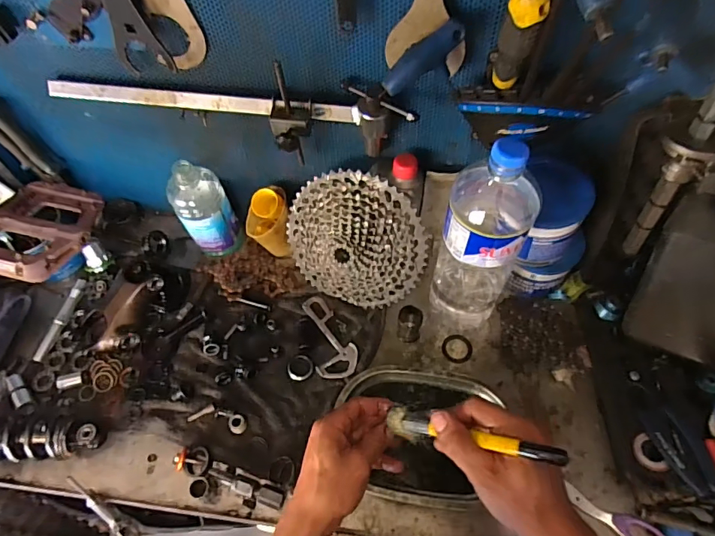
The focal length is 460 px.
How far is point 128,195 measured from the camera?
73.5 cm

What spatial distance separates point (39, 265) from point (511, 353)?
0.551m

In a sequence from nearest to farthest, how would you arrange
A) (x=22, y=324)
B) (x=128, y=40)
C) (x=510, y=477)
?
1. (x=510, y=477)
2. (x=128, y=40)
3. (x=22, y=324)

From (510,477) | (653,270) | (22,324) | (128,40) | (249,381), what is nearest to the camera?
(510,477)

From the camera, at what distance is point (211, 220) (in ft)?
2.150

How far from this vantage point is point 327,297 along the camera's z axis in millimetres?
666

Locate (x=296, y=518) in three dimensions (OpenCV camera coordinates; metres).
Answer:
(-0.053, 0.219, 0.400)

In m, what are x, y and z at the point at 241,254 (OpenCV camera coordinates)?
(-0.180, -0.022, 0.712)

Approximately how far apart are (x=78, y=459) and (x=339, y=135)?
535mm

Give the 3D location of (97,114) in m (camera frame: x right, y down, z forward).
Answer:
(-0.339, -0.200, 0.596)

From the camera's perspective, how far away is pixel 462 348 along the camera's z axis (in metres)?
0.630

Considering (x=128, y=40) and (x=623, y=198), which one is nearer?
(x=128, y=40)

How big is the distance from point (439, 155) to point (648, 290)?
29.5cm

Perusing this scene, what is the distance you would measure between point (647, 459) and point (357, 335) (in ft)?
1.193

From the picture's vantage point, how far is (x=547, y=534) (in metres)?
0.351

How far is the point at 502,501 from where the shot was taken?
36.6 cm

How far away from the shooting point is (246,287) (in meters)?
0.662

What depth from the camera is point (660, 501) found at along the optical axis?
0.517 metres

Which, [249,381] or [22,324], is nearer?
[249,381]

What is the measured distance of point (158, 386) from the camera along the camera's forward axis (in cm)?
61.4

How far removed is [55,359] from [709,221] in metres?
0.834

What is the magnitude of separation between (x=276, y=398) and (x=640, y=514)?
438 mm

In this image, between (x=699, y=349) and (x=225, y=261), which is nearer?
(x=699, y=349)
